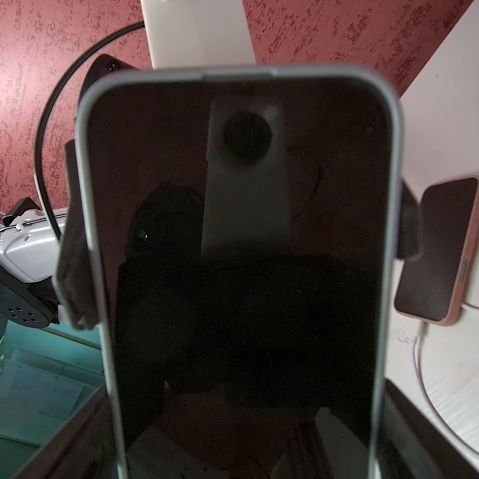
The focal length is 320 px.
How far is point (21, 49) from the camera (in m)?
0.554
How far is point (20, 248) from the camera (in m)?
0.317
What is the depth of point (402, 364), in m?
0.334
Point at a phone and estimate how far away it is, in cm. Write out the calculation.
Pixel: (435, 277)
Endpoints: (423, 319), (460, 179)
Span in pixels = √((460 - 423)² + (319 - 179)²) = 145 px
True span ≈ 14.7 cm
Distance = focal length · true span / span in pixels = 320 · 14.7 / 145 = 32.4 cm
